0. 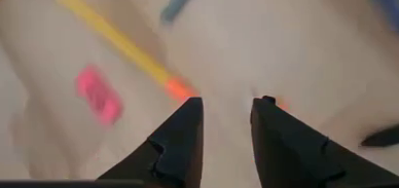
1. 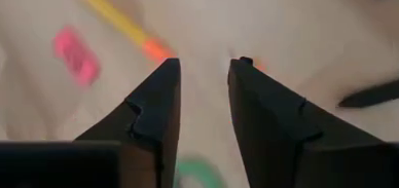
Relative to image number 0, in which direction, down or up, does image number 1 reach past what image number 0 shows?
down
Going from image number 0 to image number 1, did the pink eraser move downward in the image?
no
